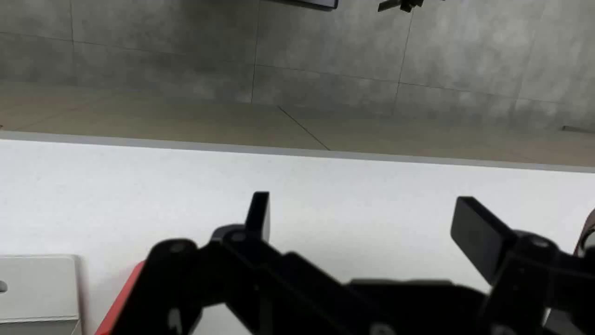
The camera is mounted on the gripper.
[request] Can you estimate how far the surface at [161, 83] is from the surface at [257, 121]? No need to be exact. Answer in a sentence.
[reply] The actual distance between the surface at [257, 121] and the surface at [161, 83] is close to 66 cm.
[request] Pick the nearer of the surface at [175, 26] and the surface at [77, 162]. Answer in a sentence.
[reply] Looking at the surface at [175, 26] and the surface at [77, 162], the camera sits closer to the surface at [77, 162].
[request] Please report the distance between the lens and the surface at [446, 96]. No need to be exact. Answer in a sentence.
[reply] The distance between the lens and the surface at [446, 96] is 141 cm.
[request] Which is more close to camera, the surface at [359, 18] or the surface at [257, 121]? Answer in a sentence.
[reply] For the surface at [359, 18] versus the surface at [257, 121], closer to the camera is the surface at [257, 121].
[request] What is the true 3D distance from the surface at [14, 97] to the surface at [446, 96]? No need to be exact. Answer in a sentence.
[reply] The estimated distance from the surface at [446, 96] to the surface at [14, 97] is 139 cm.
